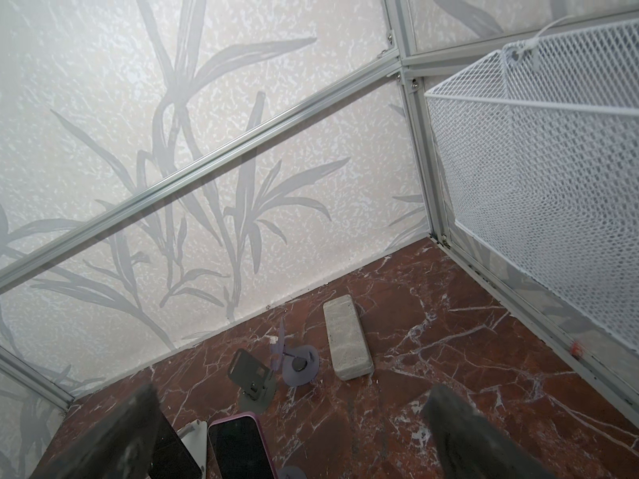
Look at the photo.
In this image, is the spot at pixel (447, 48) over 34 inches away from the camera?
no
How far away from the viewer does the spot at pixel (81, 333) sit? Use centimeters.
Estimated at 67.9 centimeters.
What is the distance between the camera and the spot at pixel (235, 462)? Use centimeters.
Around 32.5 centimeters.
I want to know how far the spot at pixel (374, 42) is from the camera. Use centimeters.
About 53.6 centimeters.
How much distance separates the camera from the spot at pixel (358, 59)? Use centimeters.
Close to 54.2 centimeters.
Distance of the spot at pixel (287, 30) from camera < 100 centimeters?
yes
